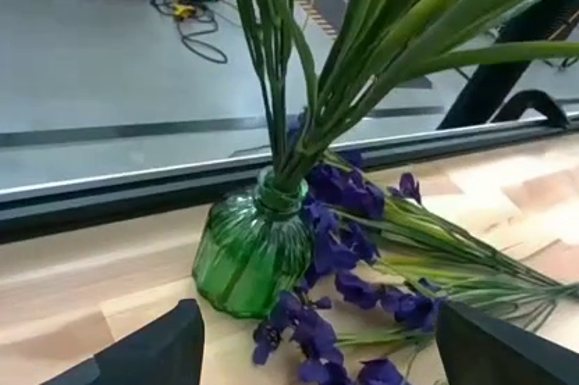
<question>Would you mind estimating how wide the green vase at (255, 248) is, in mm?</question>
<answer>59 mm</answer>
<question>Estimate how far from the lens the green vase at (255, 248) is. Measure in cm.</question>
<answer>23.1 cm</answer>
